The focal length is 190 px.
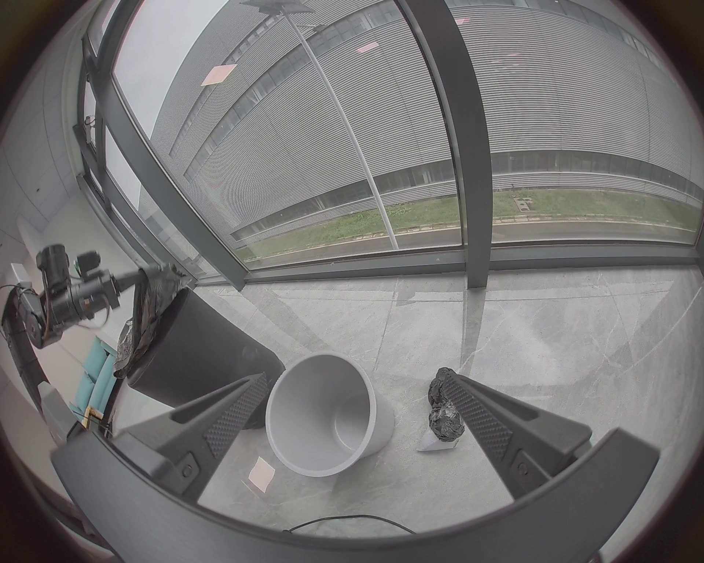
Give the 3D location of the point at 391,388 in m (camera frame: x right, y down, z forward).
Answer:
(0.108, 0.293, 0.477)

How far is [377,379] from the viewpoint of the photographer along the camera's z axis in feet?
1.669

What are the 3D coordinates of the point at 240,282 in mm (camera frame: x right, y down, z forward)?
(-839, 0, 1306)

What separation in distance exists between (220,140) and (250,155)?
0.550ft

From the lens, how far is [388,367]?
0.522 metres

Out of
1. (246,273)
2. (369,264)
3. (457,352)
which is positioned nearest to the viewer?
(457,352)

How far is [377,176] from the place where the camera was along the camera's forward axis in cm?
55.3

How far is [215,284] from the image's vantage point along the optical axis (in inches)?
66.33

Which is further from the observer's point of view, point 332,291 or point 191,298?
point 332,291

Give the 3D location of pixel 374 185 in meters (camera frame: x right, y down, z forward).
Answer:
(0.072, -0.315, 0.580)

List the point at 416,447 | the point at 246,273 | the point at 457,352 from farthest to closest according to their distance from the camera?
the point at 246,273 → the point at 457,352 → the point at 416,447

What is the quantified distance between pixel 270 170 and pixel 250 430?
3.191 feet

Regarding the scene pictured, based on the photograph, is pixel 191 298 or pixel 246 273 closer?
pixel 191 298

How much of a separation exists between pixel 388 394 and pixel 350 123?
30.16 inches

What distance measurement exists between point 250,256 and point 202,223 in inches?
16.33

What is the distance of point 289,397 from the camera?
0.367 meters

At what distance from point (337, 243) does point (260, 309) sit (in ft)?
1.923

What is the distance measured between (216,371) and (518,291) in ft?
2.907

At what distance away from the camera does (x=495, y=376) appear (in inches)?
14.72

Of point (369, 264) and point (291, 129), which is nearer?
point (291, 129)

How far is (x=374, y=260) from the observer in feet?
2.638

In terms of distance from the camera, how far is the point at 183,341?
328 mm

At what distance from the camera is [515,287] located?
492 millimetres
